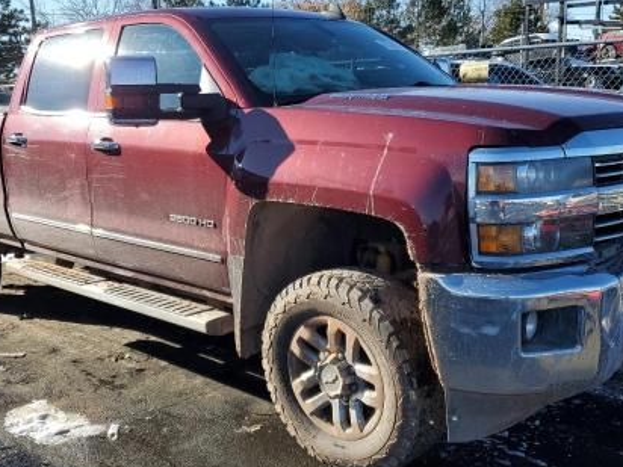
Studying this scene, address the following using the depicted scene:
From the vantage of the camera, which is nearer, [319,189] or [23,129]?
[319,189]

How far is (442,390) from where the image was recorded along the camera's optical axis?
300 centimetres

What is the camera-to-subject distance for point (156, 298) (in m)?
4.15

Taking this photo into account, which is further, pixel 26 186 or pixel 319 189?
pixel 26 186

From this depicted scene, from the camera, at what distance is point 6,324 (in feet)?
18.2

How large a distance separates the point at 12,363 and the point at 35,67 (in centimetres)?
194

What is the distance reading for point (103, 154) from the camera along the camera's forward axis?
420 centimetres

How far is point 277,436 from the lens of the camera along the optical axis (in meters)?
3.68

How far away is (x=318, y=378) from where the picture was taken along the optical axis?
3302mm

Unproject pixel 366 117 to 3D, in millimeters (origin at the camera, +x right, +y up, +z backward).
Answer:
(216, 457, -3023)

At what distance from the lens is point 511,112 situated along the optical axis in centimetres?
285

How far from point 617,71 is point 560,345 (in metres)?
10.2

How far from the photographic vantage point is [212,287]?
12.5 ft

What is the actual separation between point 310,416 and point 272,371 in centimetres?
26

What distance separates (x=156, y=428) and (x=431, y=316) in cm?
170

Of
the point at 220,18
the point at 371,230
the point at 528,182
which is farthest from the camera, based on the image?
the point at 220,18

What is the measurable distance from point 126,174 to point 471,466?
226 centimetres

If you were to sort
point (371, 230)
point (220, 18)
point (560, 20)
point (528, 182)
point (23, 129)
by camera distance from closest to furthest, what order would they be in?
point (528, 182)
point (371, 230)
point (220, 18)
point (23, 129)
point (560, 20)

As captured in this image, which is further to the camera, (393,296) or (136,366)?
(136,366)

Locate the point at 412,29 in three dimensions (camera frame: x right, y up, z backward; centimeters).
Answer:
(538, 1095, -4137)

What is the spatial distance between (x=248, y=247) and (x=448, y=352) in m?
1.12

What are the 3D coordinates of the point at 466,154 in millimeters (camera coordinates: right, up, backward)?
(540, 274, -2693)

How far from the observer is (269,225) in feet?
11.4
